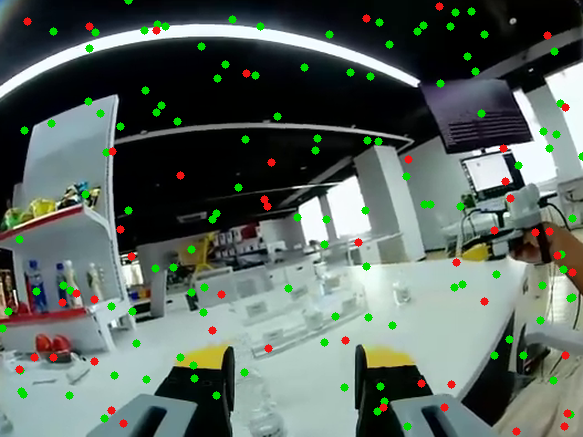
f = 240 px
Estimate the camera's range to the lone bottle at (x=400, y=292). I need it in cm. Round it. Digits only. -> 54
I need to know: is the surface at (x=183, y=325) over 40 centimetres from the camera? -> yes
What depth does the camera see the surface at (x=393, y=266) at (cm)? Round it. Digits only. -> 109
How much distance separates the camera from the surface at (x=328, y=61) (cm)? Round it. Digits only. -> 235
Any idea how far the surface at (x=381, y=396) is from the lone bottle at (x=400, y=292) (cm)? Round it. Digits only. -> 56
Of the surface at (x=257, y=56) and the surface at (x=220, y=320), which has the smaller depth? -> surface at (x=220, y=320)
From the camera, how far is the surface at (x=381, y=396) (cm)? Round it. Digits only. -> 6
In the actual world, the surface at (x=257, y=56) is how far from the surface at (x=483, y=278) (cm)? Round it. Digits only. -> 266
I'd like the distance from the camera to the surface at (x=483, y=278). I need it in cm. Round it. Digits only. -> 47
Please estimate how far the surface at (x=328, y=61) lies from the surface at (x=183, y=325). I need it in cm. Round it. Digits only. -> 293
